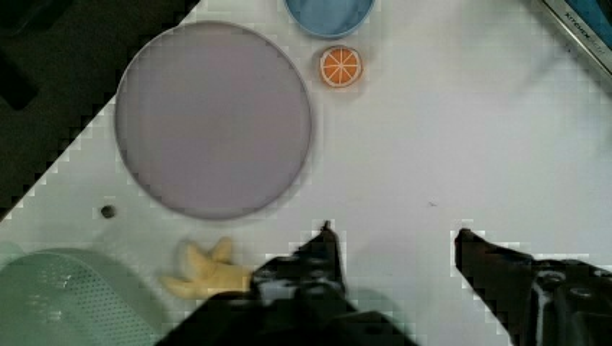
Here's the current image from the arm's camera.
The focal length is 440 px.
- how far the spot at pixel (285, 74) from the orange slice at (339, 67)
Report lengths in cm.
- The distance is about 6.0 centimeters.
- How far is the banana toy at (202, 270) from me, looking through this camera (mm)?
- Roughly 476 millimeters from the viewpoint.
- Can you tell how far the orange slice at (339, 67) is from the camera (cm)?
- The depth is 48.3 centimeters.
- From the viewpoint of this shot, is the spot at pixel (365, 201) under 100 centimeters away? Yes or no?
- Yes.
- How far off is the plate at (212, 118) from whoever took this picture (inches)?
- 19.1 inches, roughly.
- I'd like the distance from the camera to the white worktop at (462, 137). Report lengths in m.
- Estimated at 0.504 meters.
